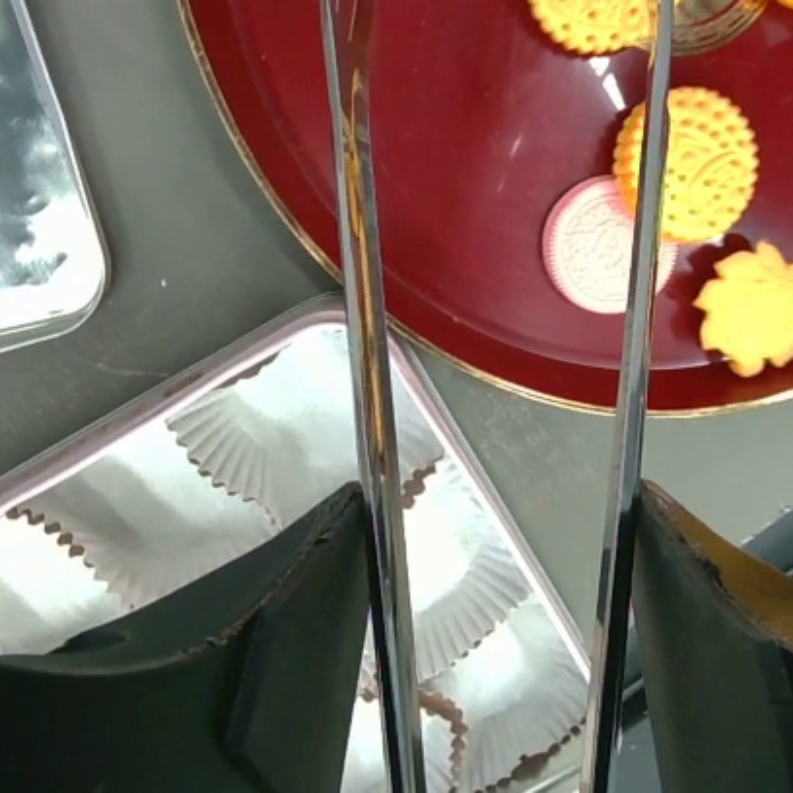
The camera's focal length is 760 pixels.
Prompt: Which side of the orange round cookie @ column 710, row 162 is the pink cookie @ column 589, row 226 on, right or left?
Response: left

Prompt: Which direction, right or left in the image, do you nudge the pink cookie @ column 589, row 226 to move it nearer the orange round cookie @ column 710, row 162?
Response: right

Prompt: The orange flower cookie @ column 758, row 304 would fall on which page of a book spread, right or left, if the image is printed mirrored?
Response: left

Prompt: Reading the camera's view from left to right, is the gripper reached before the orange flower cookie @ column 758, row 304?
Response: yes

